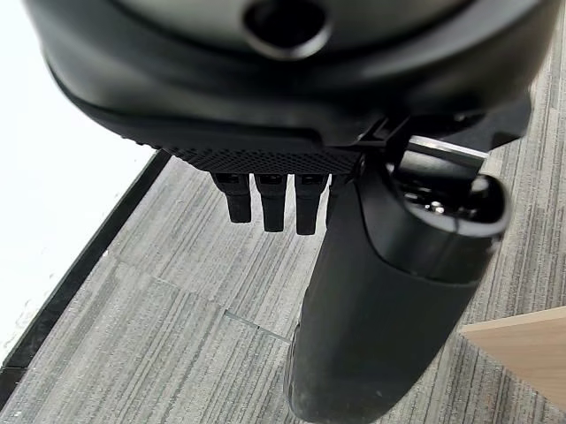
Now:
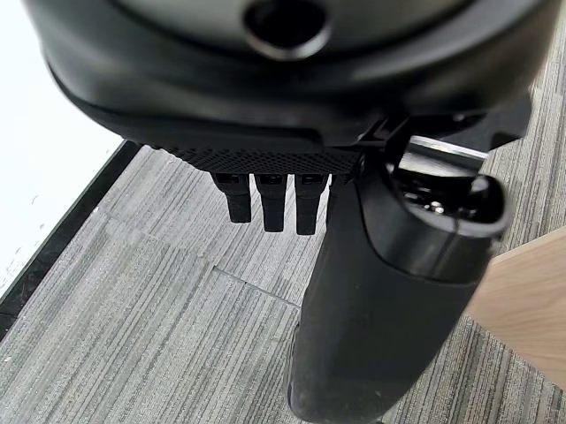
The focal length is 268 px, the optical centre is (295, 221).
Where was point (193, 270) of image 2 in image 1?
[204, 315]
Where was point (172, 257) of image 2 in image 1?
[183, 301]
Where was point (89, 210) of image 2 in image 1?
[99, 254]
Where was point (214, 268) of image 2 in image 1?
[225, 312]
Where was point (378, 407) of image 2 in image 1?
on the gripper
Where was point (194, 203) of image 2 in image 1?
[203, 243]
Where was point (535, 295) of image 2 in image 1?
out of view
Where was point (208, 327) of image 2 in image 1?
[221, 377]
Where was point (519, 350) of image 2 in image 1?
[553, 400]
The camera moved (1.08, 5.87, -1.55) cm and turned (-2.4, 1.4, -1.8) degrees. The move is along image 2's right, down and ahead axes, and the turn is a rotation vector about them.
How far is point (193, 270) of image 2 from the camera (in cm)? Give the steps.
Same point in image 1: (204, 315)
Lens distortion: small
Without the rotation = (204, 315) rotated by (2.4, -1.4, 1.8) degrees = (195, 300)
Parallax in y = 300 - 270 = 30 px
Pixels from centre = 300 - 221 = 79 px
Depth = (focal length · move down - pixels from centre · move ahead) / parallax = (268 · 5.87 - 79 · (-1.55)) / 30 = (1573.16 - (-122.45)) / 30 = 1695.61 / 30 = 56.5 cm
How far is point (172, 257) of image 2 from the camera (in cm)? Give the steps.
Same point in image 1: (183, 301)
Lens distortion: small
Without the rotation = (183, 301) rotated by (2.4, -1.4, 1.8) degrees = (174, 286)
Parallax in y = 286 - 257 = 29 px
Pixels from centre = 286 - 221 = 65 px
Depth = (focal length · move down - pixels from centre · move ahead) / parallax = (268 · 5.87 - 65 · (-1.55)) / 29 = (1573.16 - (-100.75)) / 29 = 1673.91 / 29 = 57.7 cm
